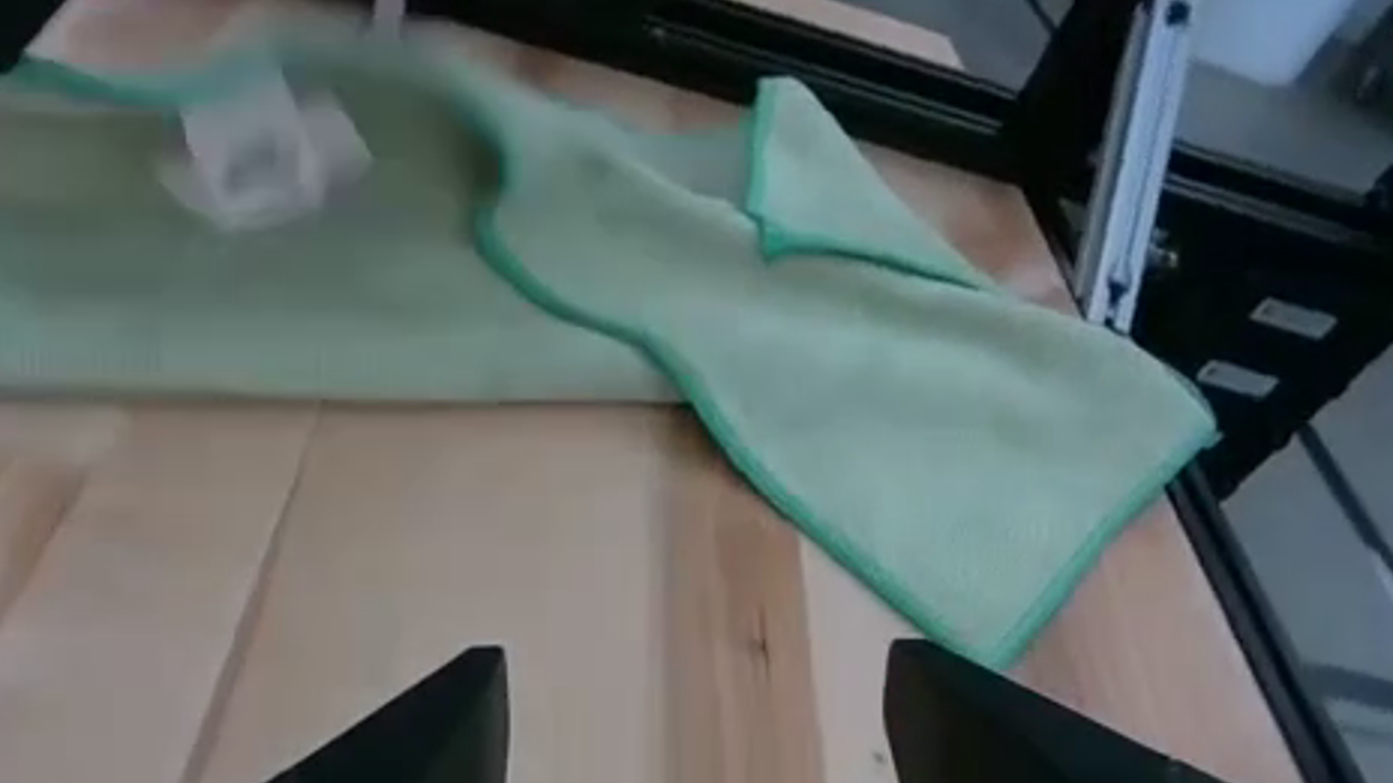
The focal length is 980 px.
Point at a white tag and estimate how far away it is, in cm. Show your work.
Pixel: (277, 148)
Opposite edges: (175, 194), (345, 118)
Apparent span = √((345 − 175)² + (194 − 118)²) = 186 px
Physical span ≈ 5.8 cm
Depth = focal length × physical span / apparent span = 980 × 5.8 / 186 = 30.6 cm
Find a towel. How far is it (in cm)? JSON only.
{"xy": [571, 256], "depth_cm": 30.6}
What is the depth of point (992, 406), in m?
0.31
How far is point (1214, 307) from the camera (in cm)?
50.9
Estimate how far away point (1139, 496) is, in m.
0.31
